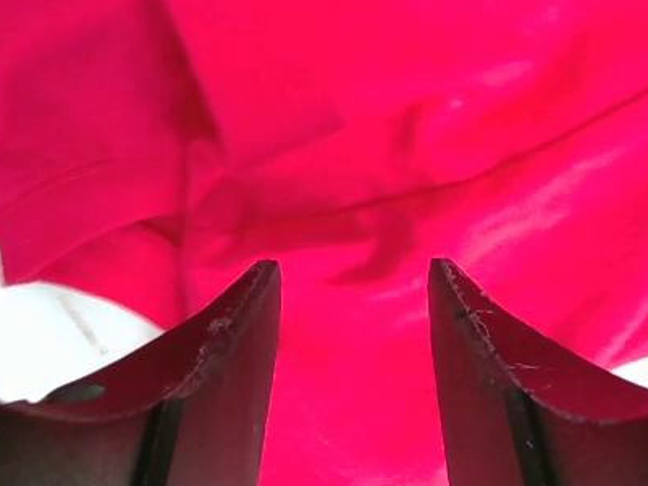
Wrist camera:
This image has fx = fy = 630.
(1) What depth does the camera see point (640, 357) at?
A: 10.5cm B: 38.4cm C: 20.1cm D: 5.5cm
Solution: C
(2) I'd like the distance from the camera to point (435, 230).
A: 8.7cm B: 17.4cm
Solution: B
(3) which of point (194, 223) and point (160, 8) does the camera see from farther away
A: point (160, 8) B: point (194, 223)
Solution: B
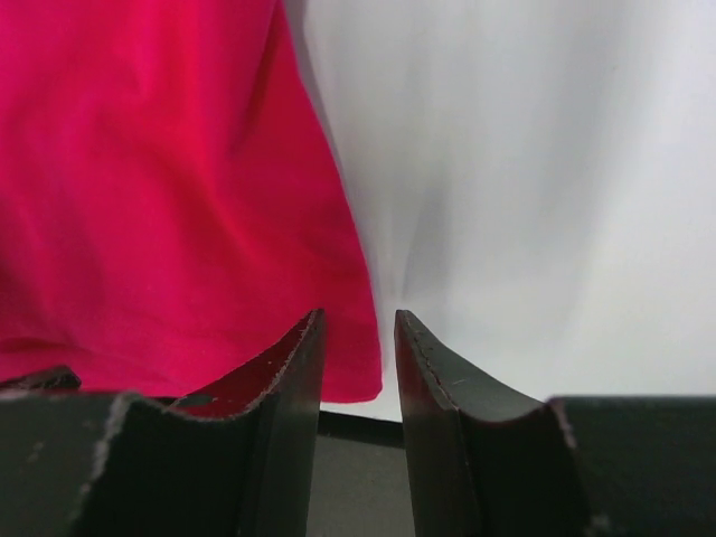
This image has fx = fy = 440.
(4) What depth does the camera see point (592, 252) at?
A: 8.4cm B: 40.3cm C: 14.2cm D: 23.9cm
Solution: C
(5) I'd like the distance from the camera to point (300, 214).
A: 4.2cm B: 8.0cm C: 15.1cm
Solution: C
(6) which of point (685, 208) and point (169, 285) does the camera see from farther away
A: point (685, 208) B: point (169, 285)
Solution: B
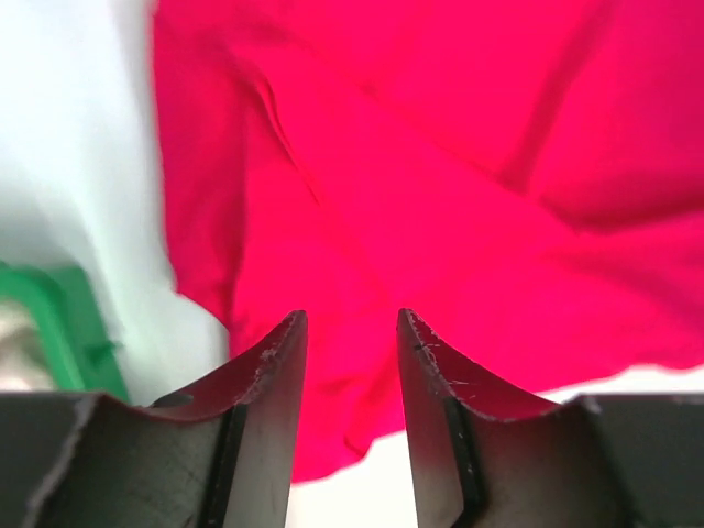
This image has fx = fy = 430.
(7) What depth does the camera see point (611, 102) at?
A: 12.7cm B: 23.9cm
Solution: B
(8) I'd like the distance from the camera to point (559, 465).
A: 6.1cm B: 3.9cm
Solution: B
